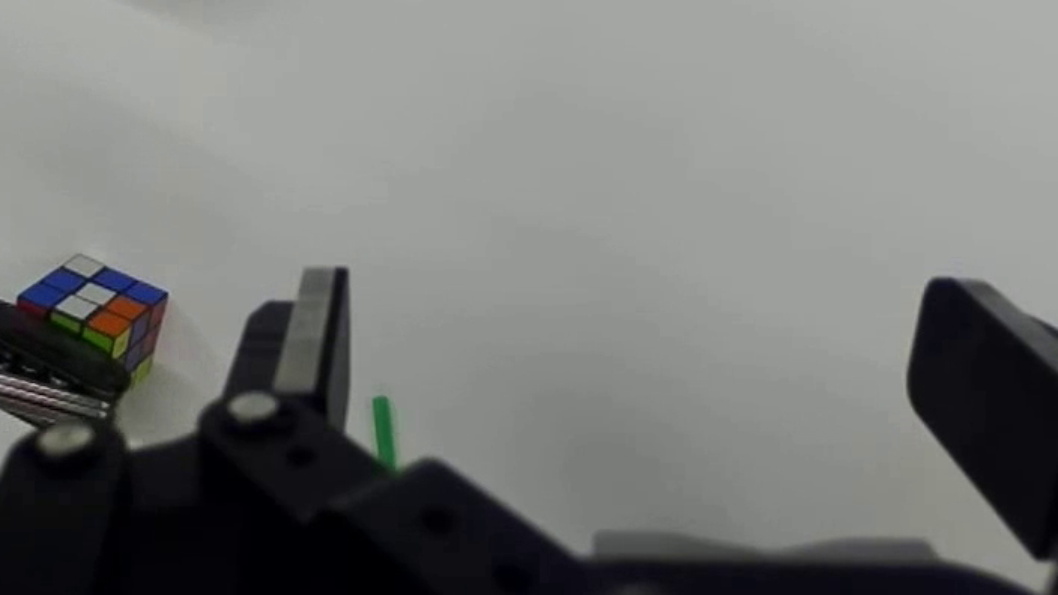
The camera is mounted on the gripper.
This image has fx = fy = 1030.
<question>I want a half-size crop that includes the cube at (x=101, y=304). Which half do I discard, left or right?</question>
<answer>right</answer>
<question>Would the test x < width / 2 evaluate to true for the cube at (x=101, y=304)?</question>
<answer>yes</answer>
